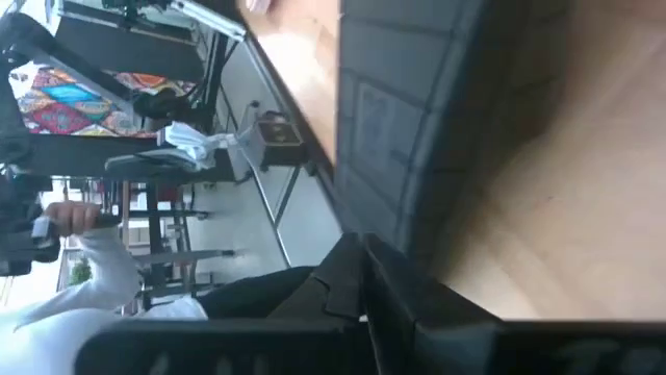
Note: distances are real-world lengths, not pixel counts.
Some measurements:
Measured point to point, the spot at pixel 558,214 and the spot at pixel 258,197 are 2.88 meters apart.
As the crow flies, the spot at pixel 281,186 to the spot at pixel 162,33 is 2.18 meters.
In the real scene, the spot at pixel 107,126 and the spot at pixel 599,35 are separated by 3.34 meters, point to point.
